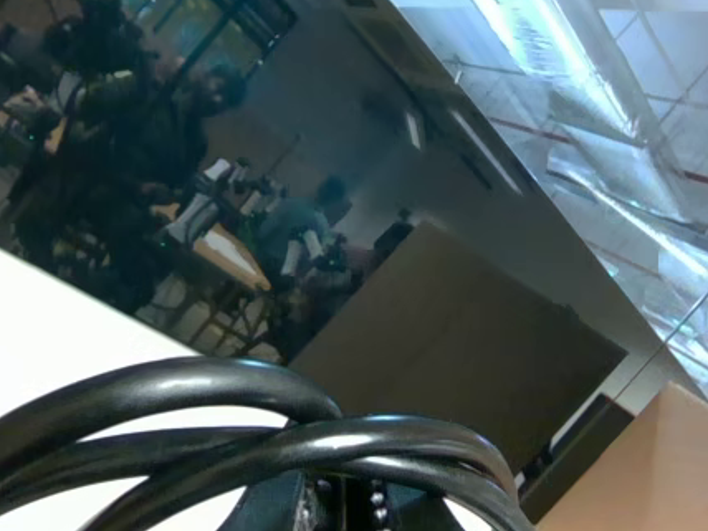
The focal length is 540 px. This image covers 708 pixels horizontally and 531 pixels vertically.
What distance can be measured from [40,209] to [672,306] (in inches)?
134.31

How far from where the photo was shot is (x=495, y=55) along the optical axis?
2.618 meters

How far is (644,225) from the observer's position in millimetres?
2981

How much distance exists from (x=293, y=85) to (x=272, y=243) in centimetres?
45.2

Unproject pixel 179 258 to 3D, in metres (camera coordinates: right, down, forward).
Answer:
(-0.490, -0.019, 1.500)

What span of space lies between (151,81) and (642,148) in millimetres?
2262

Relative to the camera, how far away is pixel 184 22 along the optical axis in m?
1.400

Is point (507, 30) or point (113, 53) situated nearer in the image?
point (113, 53)

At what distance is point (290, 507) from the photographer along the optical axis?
0.215 feet

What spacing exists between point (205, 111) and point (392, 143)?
53.8cm

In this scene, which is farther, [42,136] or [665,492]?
[42,136]

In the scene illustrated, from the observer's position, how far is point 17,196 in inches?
53.95

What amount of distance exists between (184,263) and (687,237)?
2.626 metres

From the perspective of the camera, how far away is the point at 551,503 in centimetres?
99.4

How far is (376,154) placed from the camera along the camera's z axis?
1.577 m

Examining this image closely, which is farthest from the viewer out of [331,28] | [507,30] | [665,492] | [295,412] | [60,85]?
[507,30]

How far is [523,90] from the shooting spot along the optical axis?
270.0 cm

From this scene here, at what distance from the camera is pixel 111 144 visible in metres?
1.407

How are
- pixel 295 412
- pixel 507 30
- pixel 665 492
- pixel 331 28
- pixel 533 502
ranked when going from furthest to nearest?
pixel 507 30 → pixel 331 28 → pixel 533 502 → pixel 665 492 → pixel 295 412

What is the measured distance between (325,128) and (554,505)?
1.093m

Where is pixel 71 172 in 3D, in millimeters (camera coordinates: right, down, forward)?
(-745, -245, 1395)

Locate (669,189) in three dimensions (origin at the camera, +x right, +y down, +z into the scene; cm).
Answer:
(157.8, -38.2, 269.7)

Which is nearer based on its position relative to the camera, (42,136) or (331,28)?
(42,136)
